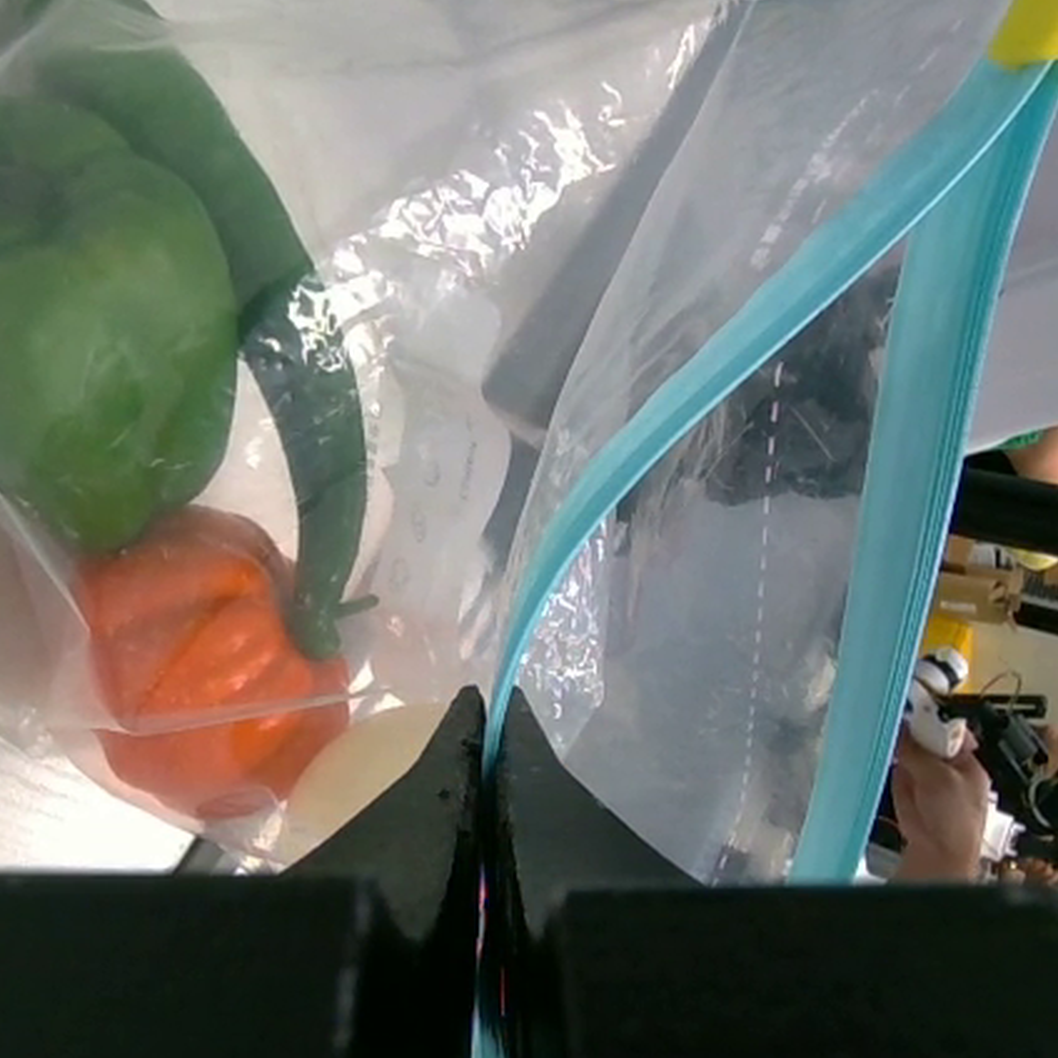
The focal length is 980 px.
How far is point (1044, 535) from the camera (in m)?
0.860
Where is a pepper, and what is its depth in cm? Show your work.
Location: (193, 642)
Endpoints: (137, 546), (266, 789)
Size in pixels = √((266 - 137)² + (789 - 546)²) = 275 px
True size ≈ 6.6 cm
Distance = focal length · true size / size in pixels = 980 · 6.6 / 275 = 23.5 cm
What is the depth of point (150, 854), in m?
0.313
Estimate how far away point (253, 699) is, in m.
0.232
